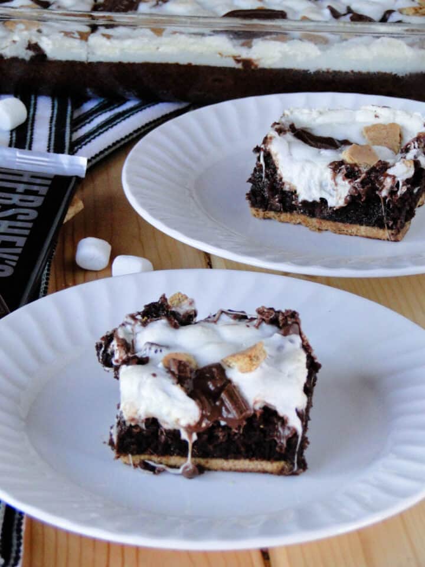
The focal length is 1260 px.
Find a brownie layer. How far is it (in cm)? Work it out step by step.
Position in the image: (220, 440)
Edges: (110, 442), (307, 440)
Span in the image = √((307 − 110)² + (442 − 440)²) = 197 px
Physical span ≈ 6.4 cm
Distance = focal length × physical span ÷ span in the image = 1260 × 6.4 ÷ 197 = 40.9 cm
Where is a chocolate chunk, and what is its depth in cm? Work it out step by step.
Position in the image: (257, 14)
Edges: (223, 14), (286, 15)
Span in the image = √((286 − 223)² + (15 − 14)²) = 63 px
Physical span ≈ 3.3 cm
Distance = focal length × physical span ÷ span in the image = 1260 × 3.3 ÷ 63 = 66.0 cm
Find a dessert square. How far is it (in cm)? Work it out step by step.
Position in the image: (211, 388)
Edges: (100, 362), (310, 403)
Span in the image = √((310 − 100)² + (403 − 362)²) = 214 px
Physical span ≈ 7.0 cm
Distance = focal length × physical span ÷ span in the image = 1260 × 7.0 ÷ 214 = 41.2 cm
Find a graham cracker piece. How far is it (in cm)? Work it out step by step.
Position in the image: (247, 358)
Edges: (225, 365), (265, 351)
Span in the image = √((265 − 225)² + (365 − 351)²) = 42 px
Physical span ≈ 1.4 cm
Distance = focal length × physical span ÷ span in the image = 1260 × 1.4 ÷ 42 = 42.0 cm
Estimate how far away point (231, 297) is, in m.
0.480
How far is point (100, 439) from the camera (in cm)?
42.7
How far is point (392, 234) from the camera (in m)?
0.556
